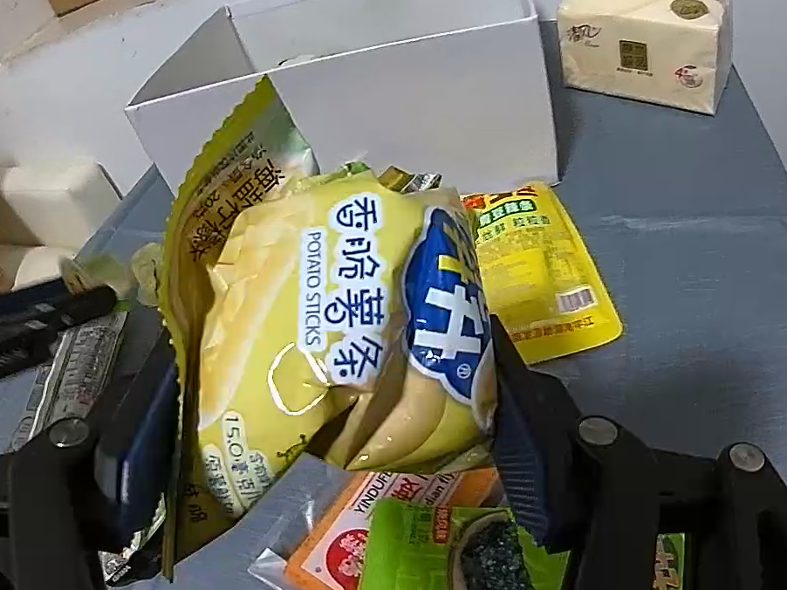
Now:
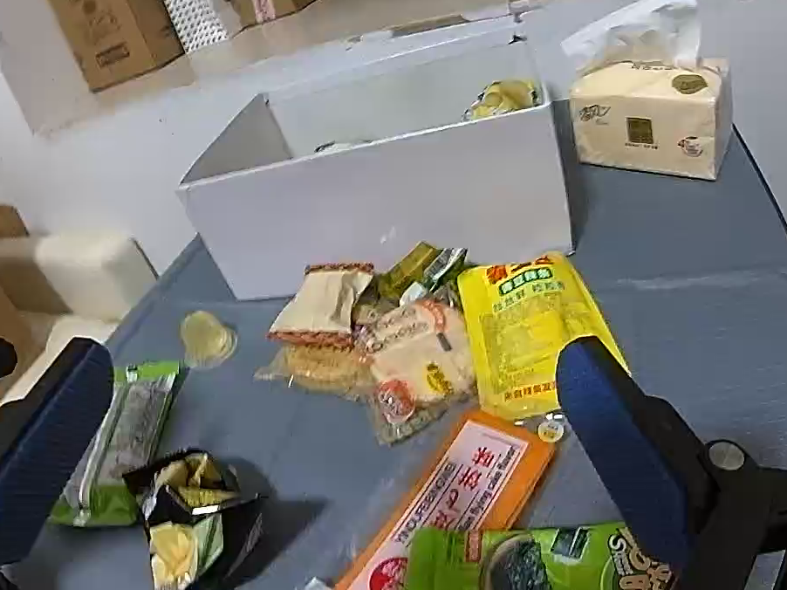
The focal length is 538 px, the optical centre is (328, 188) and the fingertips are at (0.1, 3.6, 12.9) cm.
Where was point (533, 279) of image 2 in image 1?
[514, 212]
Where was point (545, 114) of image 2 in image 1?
[531, 27]
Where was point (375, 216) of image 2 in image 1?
[340, 135]
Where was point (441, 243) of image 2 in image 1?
[414, 168]
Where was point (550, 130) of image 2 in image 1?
[536, 43]
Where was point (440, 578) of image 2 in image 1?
[403, 558]
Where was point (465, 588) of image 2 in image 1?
[431, 572]
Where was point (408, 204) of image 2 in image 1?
[377, 122]
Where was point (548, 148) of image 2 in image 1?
[533, 63]
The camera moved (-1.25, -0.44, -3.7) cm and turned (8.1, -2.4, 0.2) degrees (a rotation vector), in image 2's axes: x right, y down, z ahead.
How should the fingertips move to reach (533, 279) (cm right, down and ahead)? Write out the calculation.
Match in image 1: (514, 212)
Lens distortion: too large to triangulate
Depth by eye ≈ 32.1 cm
Right of the camera ≈ 13.0 cm
Down from the camera ≈ 5.8 cm
From the fingertips = (right, down, depth) − fingertips = (13.0, 5.8, 32.1) − (0.1, 3.6, 12.9) = (12.9, 2.2, 19.2) cm
Would the fingertips close on that exact spot? no
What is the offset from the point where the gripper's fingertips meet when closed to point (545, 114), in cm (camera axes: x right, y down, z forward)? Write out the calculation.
Match in image 1: (531, 27)
Lens distortion: too large to triangulate
Depth by eye ≈ 31.2 cm
Right of the camera ≈ 13.5 cm
Down from the camera ≈ -4.6 cm
From the fingertips = (right, down, depth) − fingertips = (13.5, -4.6, 31.2) − (0.1, 3.6, 12.9) = (13.4, -8.2, 18.3) cm
Would the fingertips close on that exact spot? no
